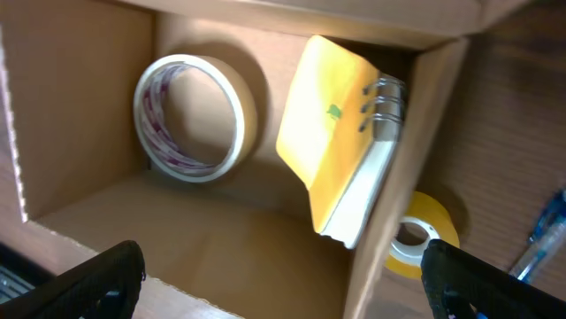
At what distance from the camera does the surface at column 66, row 12 appear? (in centimeters)
Answer:
15.7 cm
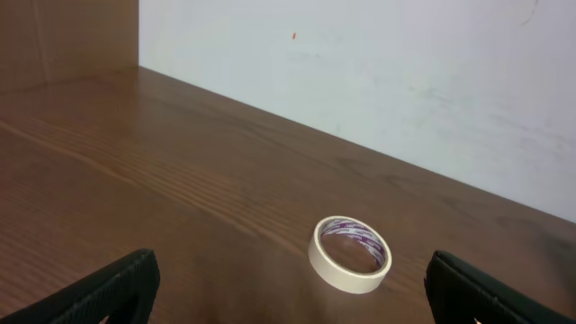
At what distance from the camera does the surface at column 88, row 106 appear? (in centimeters)
Answer:
48.2 cm
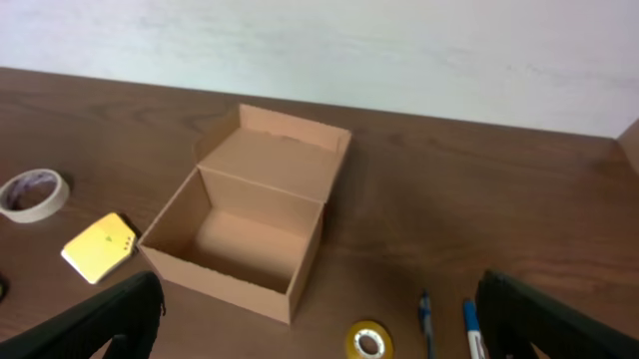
At what distance from the camera does the surface at column 56, row 235 appear? (in centimeters)
Answer:
49.1 cm
